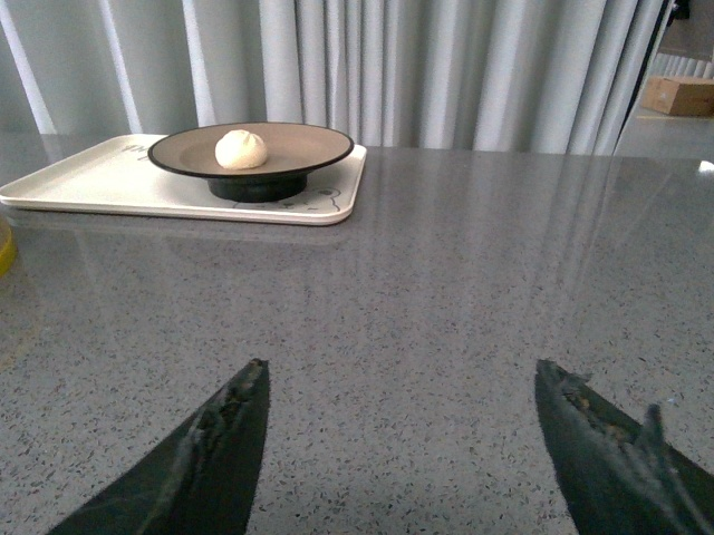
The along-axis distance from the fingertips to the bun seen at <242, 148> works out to 42.3 cm.
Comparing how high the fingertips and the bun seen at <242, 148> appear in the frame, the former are lower.
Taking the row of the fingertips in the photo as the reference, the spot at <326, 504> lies below it.
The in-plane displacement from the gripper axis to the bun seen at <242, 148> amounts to 13.8 cm left and 5.8 cm down.
